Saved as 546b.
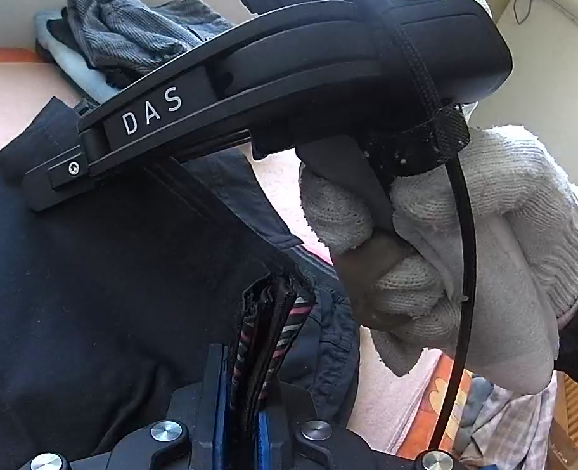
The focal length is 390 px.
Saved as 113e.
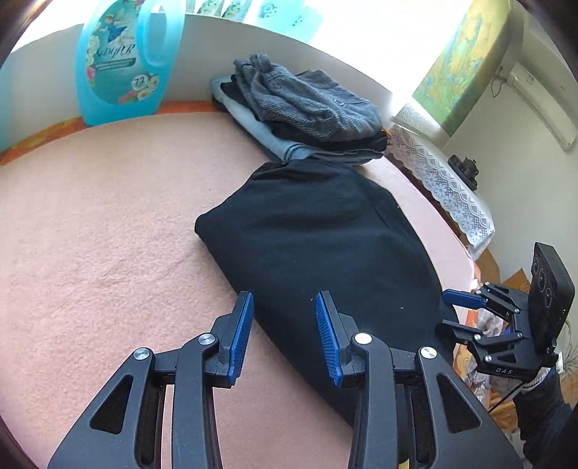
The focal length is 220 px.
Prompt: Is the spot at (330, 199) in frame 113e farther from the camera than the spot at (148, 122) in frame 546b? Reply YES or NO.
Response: YES.

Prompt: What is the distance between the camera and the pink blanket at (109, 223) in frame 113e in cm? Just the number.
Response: 14.6

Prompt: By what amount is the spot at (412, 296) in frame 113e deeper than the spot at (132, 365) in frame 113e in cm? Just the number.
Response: 12.8

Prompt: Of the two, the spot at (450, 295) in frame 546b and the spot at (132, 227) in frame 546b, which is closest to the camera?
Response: spot at (450, 295) in frame 546b

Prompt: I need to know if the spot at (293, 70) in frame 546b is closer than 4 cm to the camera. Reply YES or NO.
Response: NO.

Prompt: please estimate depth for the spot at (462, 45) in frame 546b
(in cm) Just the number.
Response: 8.7

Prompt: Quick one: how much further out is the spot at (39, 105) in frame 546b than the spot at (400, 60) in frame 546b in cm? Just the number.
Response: 21.9

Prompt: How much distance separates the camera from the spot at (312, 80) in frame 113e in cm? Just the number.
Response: 37.0

